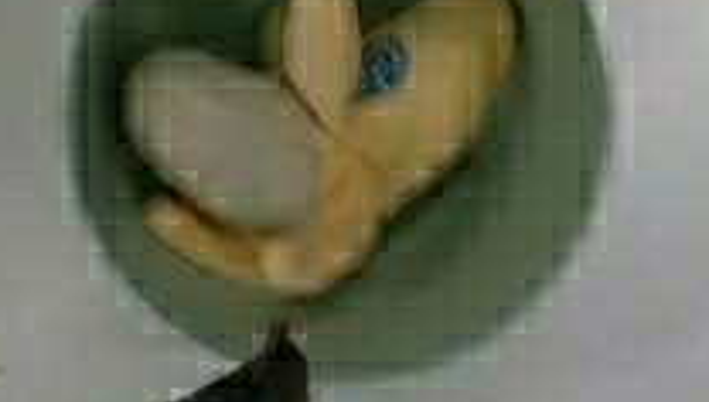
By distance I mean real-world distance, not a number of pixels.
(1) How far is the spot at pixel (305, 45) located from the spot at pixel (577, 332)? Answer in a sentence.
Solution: The distance separating the spot at pixel (305, 45) and the spot at pixel (577, 332) is roughly 11.3 centimetres.
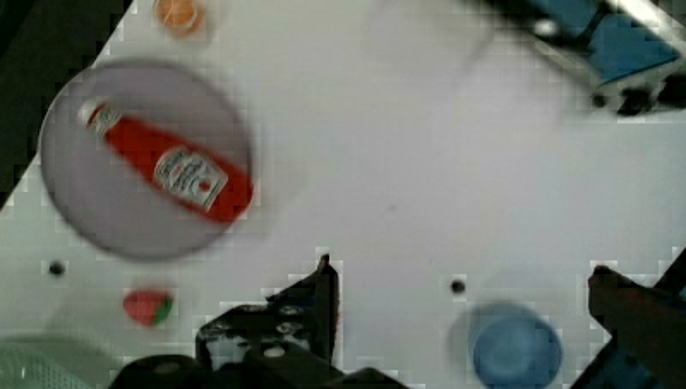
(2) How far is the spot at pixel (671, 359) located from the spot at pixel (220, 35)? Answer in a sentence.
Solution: The distance separating the spot at pixel (671, 359) and the spot at pixel (220, 35) is roughly 48.4 centimetres.
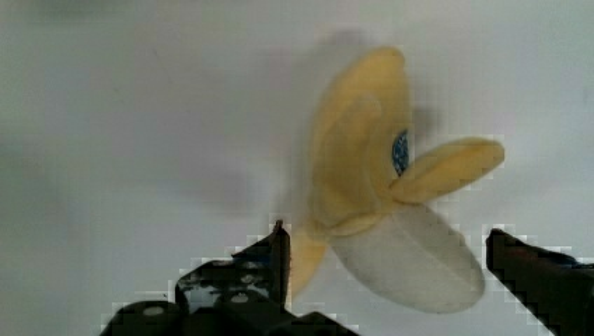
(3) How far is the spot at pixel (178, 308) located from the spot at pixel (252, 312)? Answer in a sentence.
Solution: The distance separating the spot at pixel (178, 308) and the spot at pixel (252, 312) is roughly 1.7 centimetres.
